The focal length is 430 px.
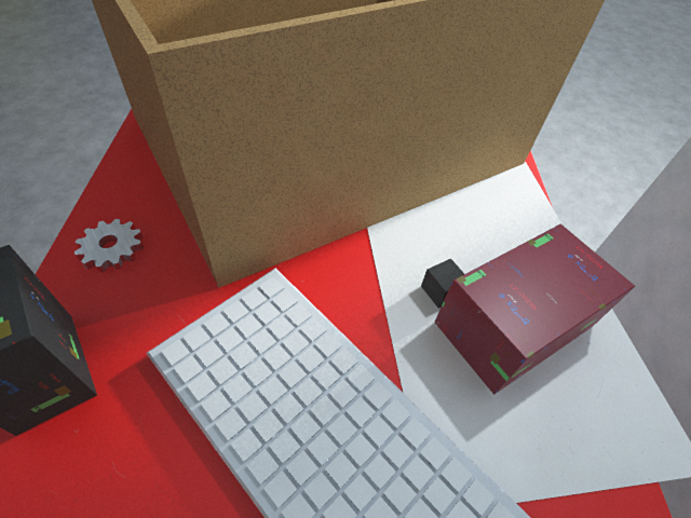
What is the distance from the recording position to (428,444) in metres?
0.31

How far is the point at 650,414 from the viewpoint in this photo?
350 mm

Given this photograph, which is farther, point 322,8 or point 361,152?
point 322,8

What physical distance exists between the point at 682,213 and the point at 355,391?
2.437 ft

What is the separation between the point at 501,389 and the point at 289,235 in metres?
0.23

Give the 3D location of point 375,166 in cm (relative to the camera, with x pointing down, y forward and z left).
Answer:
(-8.4, 39.1, -2.7)

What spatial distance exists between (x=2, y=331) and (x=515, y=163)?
0.52 metres

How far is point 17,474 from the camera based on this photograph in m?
0.30

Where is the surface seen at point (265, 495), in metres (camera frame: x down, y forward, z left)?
(0.158, 0.285, 0.054)

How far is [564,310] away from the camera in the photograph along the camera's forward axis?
1.068ft

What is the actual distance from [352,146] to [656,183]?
2.457 feet

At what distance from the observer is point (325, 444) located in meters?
0.30

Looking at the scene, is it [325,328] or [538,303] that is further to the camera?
[325,328]

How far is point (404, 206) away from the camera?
1.529 feet

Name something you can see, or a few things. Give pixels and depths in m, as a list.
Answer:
- box [528, 304]: 0.327 m
- gear [113, 254]: 0.405 m
- cube [441, 281]: 0.385 m

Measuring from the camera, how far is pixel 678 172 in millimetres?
767

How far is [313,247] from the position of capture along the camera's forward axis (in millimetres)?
432

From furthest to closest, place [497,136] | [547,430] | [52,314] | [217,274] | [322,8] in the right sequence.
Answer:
[322,8]
[497,136]
[217,274]
[547,430]
[52,314]
